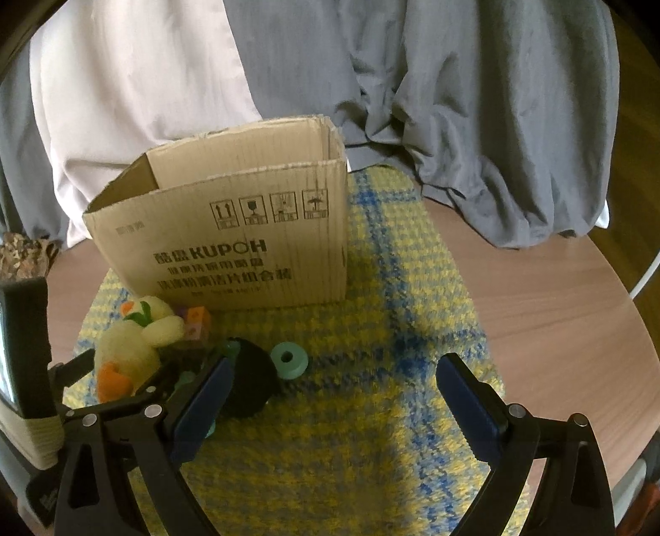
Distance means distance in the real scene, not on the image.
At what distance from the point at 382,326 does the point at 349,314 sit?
0.112 ft

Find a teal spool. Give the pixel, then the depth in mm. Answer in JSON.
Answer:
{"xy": [290, 360], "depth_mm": 215}

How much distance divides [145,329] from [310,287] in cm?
15.2

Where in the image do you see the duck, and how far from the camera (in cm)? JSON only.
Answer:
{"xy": [127, 347], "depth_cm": 14.1}

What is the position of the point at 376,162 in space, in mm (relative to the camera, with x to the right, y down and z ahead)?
(91, -211, 483)

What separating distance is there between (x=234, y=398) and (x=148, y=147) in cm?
46.4

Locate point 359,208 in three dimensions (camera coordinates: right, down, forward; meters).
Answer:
(0.044, -0.089, 0.381)

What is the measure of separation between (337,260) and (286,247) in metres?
0.044

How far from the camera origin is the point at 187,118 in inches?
13.55

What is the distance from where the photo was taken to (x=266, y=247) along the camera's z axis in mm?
196

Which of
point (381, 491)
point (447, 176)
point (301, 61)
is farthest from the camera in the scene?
point (447, 176)

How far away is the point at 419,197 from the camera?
40.4cm

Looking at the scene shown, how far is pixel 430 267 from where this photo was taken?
29.3 cm

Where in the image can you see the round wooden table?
[563, 309]

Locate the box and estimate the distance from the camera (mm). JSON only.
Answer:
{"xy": [229, 229], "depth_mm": 179}

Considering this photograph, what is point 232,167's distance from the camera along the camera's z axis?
0.925 ft

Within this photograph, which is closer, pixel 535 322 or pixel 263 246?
pixel 263 246

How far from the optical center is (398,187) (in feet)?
1.401

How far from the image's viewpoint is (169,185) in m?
0.282

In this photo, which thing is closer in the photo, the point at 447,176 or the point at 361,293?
the point at 361,293

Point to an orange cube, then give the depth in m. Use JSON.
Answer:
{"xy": [197, 320], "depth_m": 0.231}

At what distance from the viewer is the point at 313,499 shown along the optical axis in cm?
13.4
